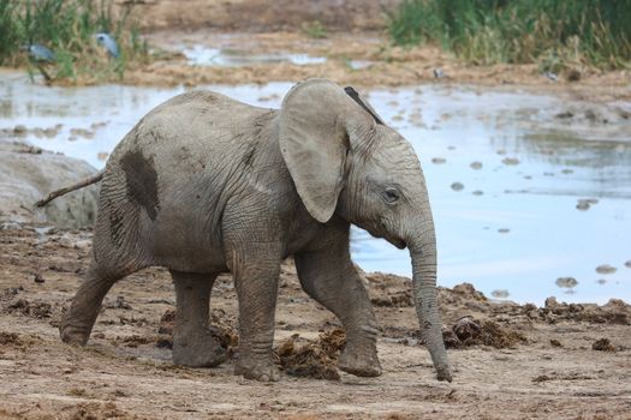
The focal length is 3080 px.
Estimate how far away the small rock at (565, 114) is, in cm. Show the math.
Opposite edges: (554, 115), (574, 114)
Actual size ≈ 22.9 cm
Size in the image = √((574 - 554)² + (115 - 114)²) = 20 px
Depth = focal length × actual size / size in the image = 3080 × 22.9 / 20 = 3526.6 cm
